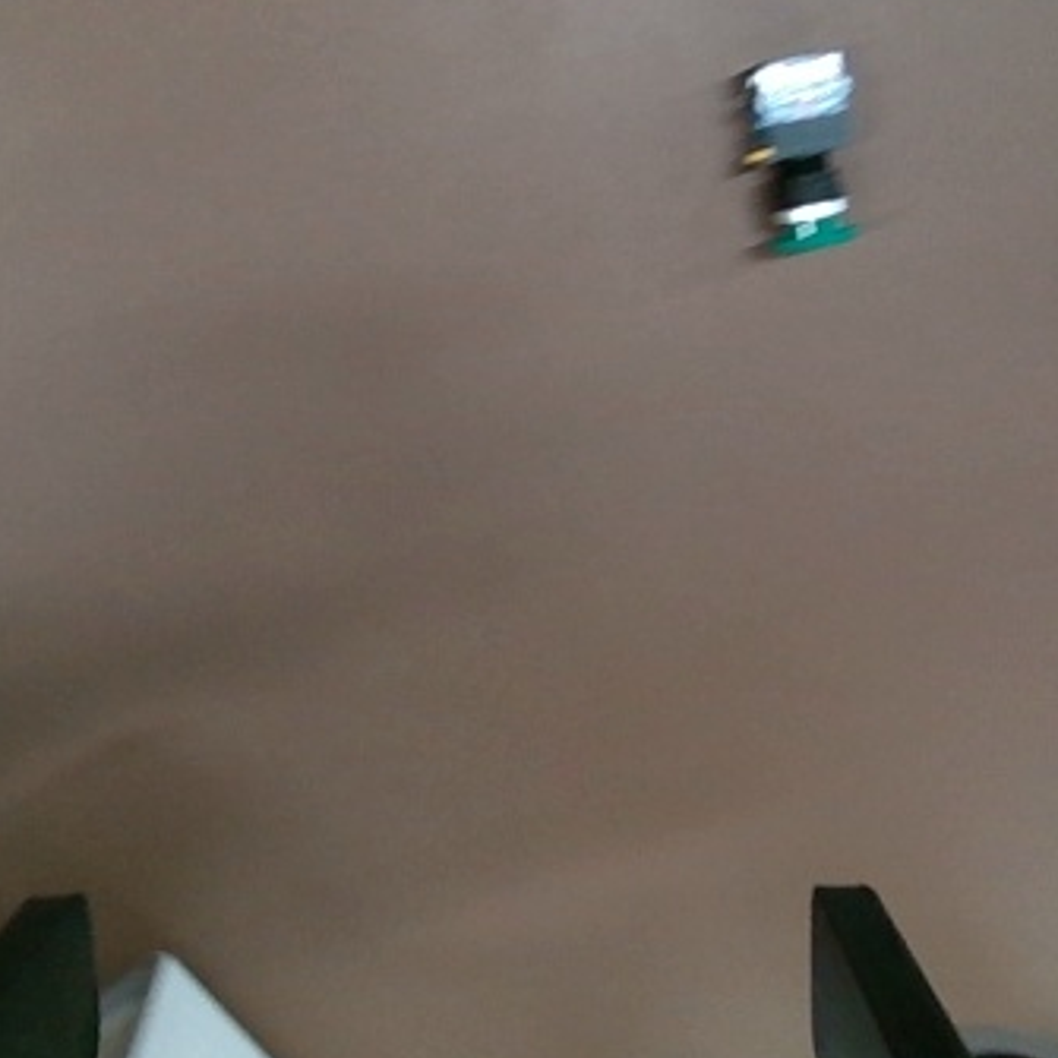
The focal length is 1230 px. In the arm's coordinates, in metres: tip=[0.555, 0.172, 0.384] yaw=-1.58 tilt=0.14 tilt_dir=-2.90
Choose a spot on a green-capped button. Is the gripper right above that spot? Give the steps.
Green-capped button: pixel (797, 162)
Going straight down, the gripper lands at: (468, 379)
Gap right in the image ≈ 0.138 m
Gap up in the image ≈ 0.092 m
Image right, in the arm's axes = (cos(yaw), sin(yaw)) = (cos(-1.58), sin(-1.58)) = (-0.009, -1.000)
Image up, in the arm's axes = (-sin(yaw), cos(yaw)) = (1.000, -0.009)
Move = gap right × image right + gap up × image up = 0.138 × (-0.009, -1.000) + 0.092 × (1.000, -0.009) = (0.091, -0.139) m
New position = tip + move = (0.555, 0.172) + (0.091, -0.139) = (0.646, 0.033) m
Distance to move = √(0.091² + (-0.139)²) = 0.166 m
Lined up (within 0.02 m)? 0.166 ≥ 0.02, so no
